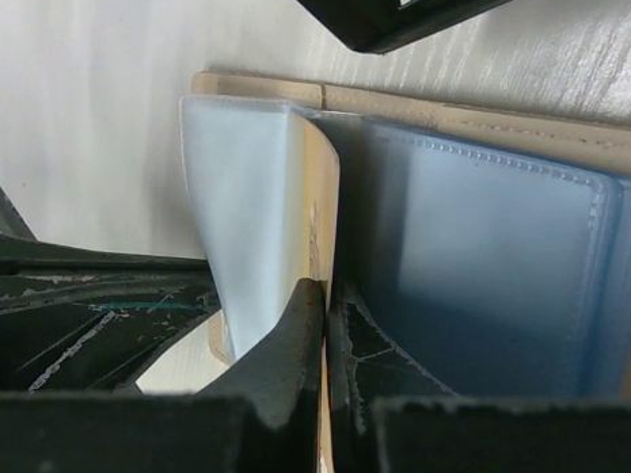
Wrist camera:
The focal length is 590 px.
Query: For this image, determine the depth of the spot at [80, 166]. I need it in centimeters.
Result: 28.8 centimetres
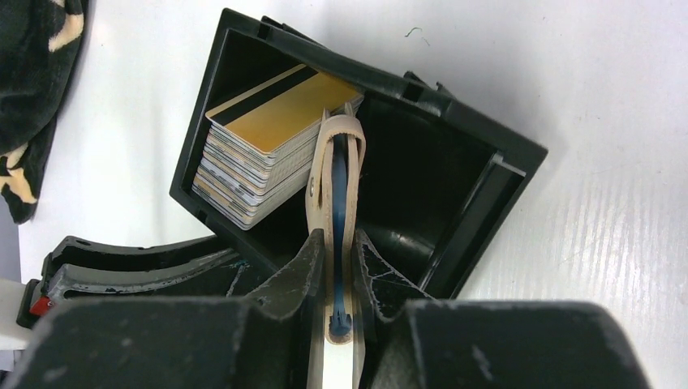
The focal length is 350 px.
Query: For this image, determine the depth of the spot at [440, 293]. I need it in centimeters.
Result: 19.5 centimetres
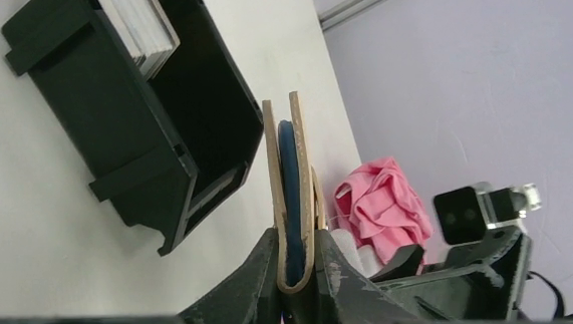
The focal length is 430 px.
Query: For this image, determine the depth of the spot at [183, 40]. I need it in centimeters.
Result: 34.5 centimetres
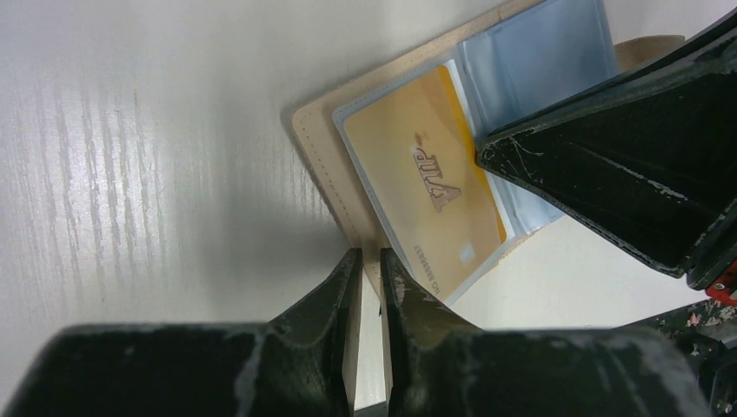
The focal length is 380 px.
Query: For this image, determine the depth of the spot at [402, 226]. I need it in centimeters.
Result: 14.9 centimetres
